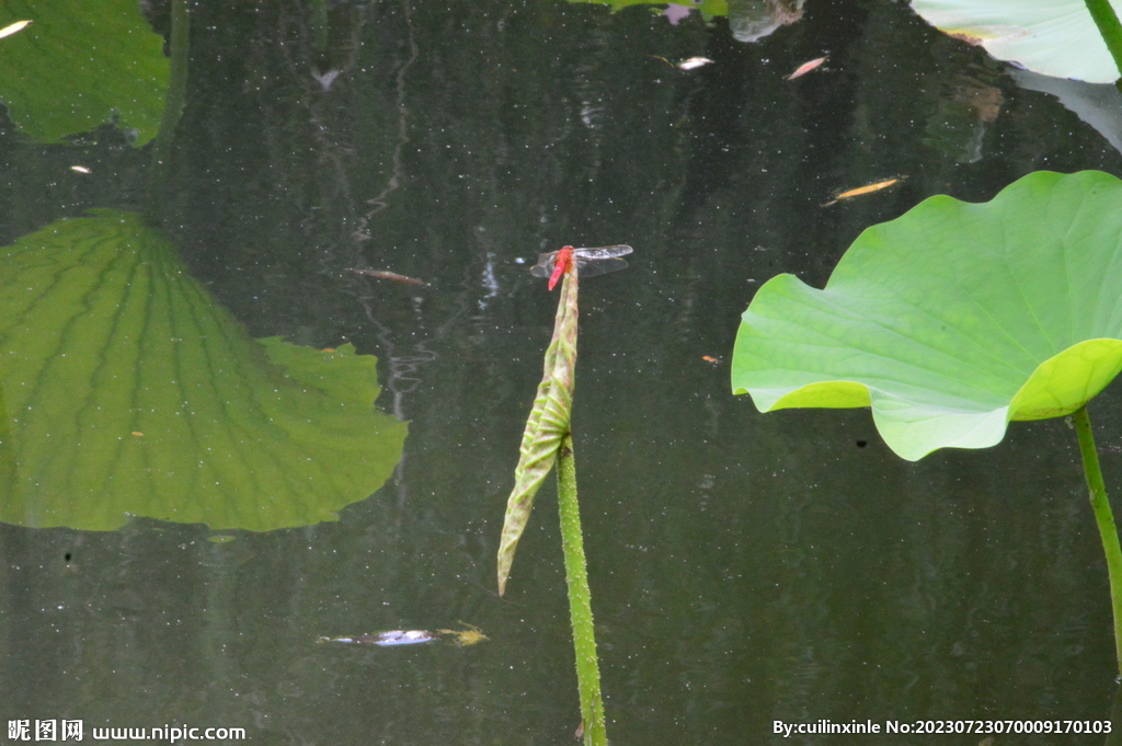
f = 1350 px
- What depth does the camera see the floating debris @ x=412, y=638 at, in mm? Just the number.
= 923
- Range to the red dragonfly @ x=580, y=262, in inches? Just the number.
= 32.3
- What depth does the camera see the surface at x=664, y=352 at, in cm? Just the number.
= 122.9
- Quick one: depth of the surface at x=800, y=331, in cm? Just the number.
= 93.7
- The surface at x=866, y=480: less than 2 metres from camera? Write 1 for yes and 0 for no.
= 1
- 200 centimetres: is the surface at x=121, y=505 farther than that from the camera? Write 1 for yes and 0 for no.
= 0
